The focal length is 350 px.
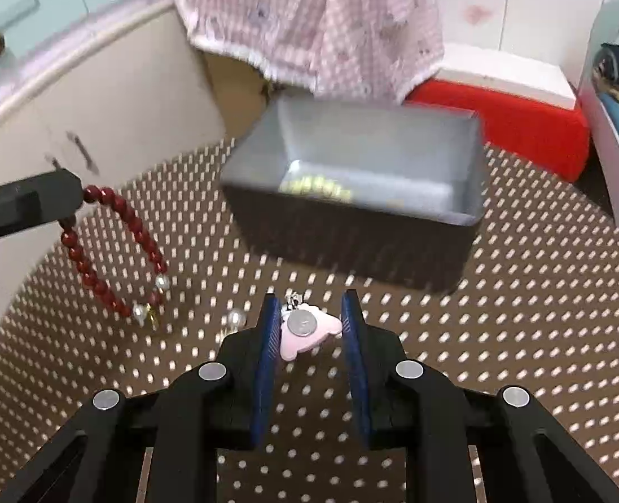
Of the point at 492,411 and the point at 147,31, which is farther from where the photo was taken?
the point at 147,31

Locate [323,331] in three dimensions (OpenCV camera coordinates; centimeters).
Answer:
(0.5, 2.9, 12.2)

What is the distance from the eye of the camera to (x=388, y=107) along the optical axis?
211mm

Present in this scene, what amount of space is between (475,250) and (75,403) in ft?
0.952

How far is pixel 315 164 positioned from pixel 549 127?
1102 mm

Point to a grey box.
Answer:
(359, 197)

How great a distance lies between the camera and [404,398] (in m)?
0.075

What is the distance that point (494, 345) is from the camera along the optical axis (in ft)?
0.577

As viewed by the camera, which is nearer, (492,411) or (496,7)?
(492,411)

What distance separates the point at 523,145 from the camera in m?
1.036

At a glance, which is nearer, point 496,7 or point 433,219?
point 433,219

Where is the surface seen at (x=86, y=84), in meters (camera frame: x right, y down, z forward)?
(-0.488, -0.353, 0.580)

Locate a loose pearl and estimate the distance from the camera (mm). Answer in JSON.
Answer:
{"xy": [235, 317], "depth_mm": 210}

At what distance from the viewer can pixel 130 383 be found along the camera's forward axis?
189 millimetres

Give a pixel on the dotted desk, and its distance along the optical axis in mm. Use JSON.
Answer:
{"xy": [567, 354], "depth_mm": 160}

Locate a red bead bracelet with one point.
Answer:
(110, 253)

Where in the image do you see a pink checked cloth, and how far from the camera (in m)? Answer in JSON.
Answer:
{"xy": [314, 10], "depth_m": 0.590}

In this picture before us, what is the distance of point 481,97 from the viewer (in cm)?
97.5

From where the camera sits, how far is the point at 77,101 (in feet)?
1.894

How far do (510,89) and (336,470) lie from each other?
1222mm

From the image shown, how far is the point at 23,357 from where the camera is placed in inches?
8.01

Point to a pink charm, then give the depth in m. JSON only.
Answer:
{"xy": [311, 331], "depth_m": 0.120}

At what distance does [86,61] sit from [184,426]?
80.5 centimetres
